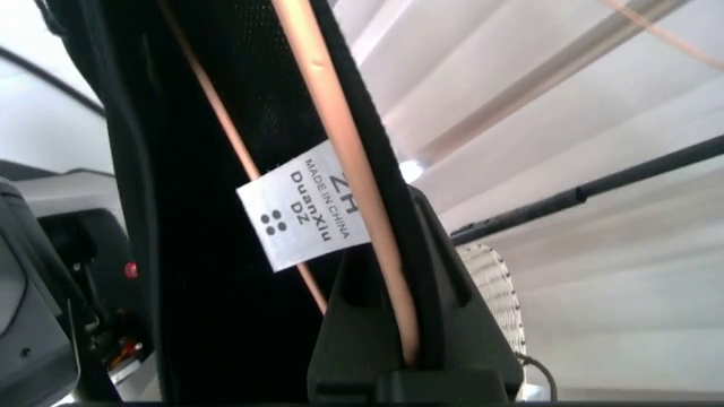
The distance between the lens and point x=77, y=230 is 66.0 centimeters.
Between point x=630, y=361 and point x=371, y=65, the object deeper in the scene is point x=371, y=65.
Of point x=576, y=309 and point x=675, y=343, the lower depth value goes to point x=675, y=343.
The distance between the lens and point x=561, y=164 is 84.6 centimeters.
